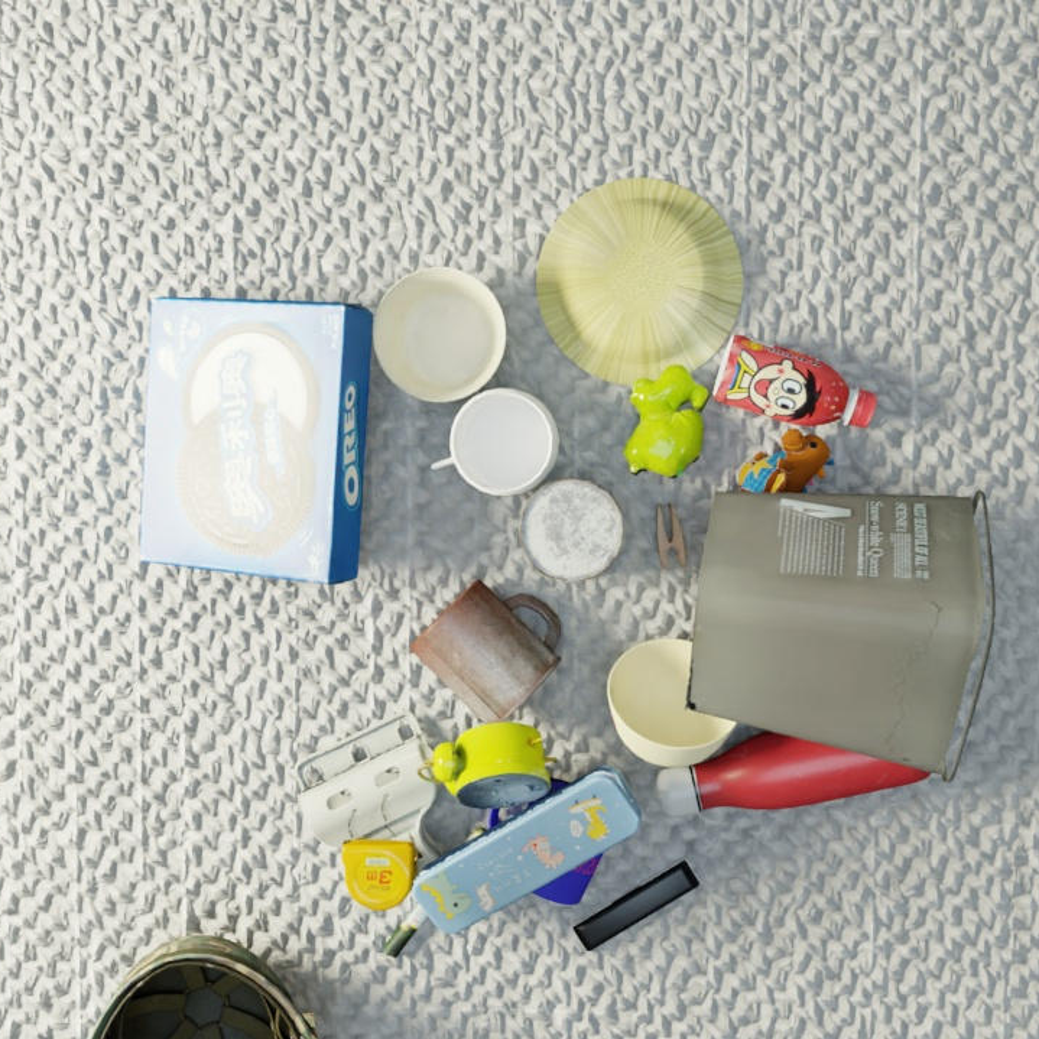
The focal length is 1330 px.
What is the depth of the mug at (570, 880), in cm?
118.8
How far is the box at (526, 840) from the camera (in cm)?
112.3
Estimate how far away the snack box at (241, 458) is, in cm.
115.1
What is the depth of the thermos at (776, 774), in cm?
117.6
